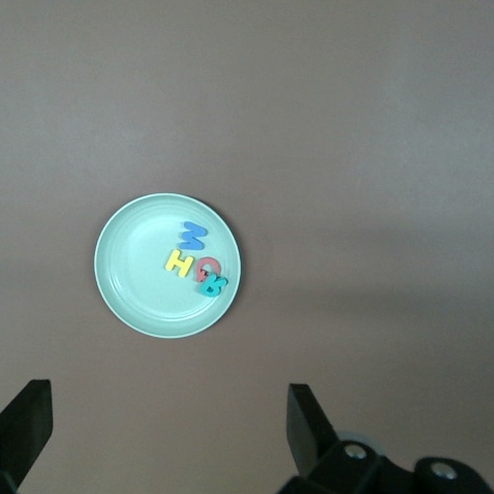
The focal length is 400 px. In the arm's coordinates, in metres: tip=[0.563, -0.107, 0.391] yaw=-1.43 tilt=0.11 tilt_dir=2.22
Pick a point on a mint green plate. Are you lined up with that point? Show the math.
Mint green plate: pixel (133, 267)
Spot straight below the gripper: (214, 257)
Gap right in the picture ≈ -0.115 m
Gap up in the picture ≈ -0.013 m
Picture right, in the arm's axes = (cos(yaw), sin(yaw)) = (cos(-1.43), sin(-1.43)) = (0.140, -0.990)
Picture up, in the arm's axes = (-sin(yaw), cos(yaw)) = (0.990, 0.140)
Move = gap right × picture right + gap up × picture up = -0.115 × (0.140, -0.990) + (-0.013) × (0.990, 0.140) = (-0.029, 0.112) m
Goal = tip + move = (0.563, -0.107) + (-0.029, 0.112) = (0.534, 0.005) m
Distance to move = √((-0.029)² + 0.112²) = 0.116 m
Lined up (within 0.02 m)? 0.116 ≥ 0.02, so no
